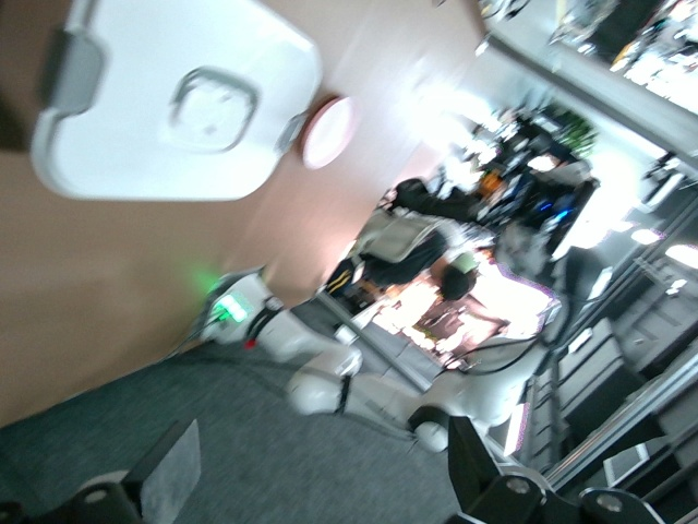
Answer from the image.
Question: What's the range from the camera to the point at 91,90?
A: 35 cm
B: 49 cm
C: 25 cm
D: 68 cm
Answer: A

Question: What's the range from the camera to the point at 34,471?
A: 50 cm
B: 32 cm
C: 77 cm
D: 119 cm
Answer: C

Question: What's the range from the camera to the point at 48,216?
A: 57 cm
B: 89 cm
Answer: A

